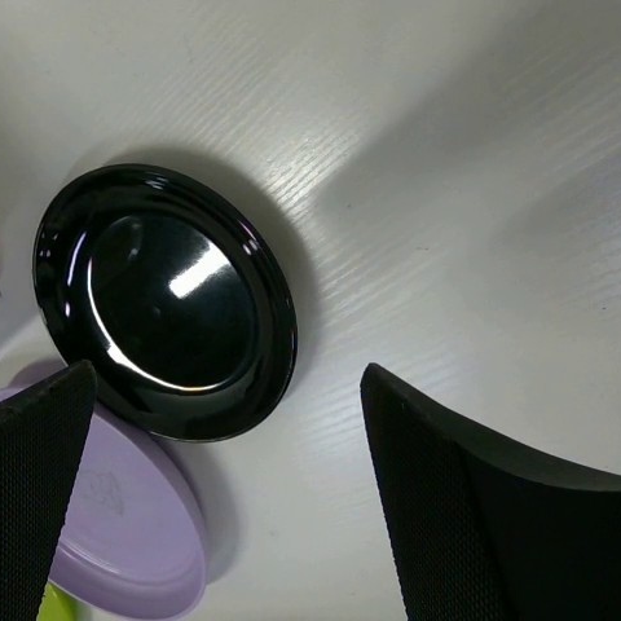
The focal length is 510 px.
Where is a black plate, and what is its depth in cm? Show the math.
Position in the image: (162, 287)
Edge pixels: (68, 185), (265, 418)
Size in pixels = sqrt((265 - 68)^2 + (418 - 185)^2) = 305 px
True size: about 14.5 cm
Depth = focal length * true size / size in pixels = 510 * 14.5 / 305 = 24.2 cm
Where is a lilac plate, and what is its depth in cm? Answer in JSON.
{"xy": [130, 556], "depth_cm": 37.8}
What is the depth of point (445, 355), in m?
0.218
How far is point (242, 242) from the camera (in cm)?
21.7
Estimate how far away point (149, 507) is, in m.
0.344
